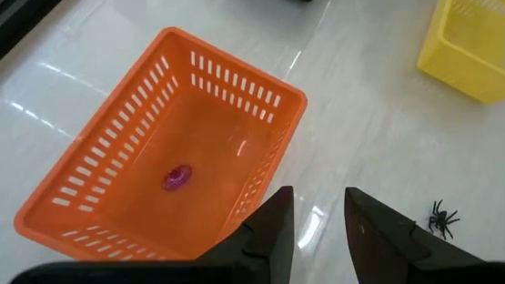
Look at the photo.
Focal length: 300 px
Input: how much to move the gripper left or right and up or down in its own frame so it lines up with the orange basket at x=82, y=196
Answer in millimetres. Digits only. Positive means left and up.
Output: [140, -33]
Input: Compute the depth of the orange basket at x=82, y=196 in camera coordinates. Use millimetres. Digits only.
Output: 179
